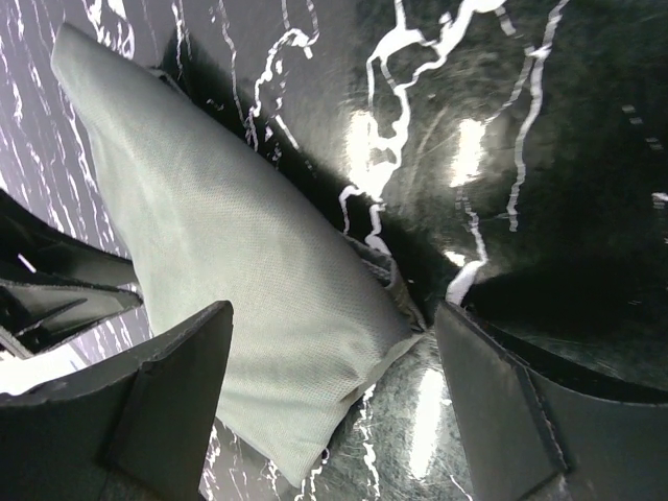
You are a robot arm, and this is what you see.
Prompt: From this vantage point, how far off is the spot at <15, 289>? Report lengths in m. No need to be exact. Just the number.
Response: 0.27

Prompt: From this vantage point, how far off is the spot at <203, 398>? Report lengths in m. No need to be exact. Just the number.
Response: 0.12

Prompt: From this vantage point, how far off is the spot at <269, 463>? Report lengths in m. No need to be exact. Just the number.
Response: 0.32

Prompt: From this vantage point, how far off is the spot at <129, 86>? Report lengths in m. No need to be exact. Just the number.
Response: 0.19

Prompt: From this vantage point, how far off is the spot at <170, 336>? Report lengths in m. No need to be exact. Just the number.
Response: 0.11

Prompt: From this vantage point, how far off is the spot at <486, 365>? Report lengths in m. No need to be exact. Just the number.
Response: 0.10

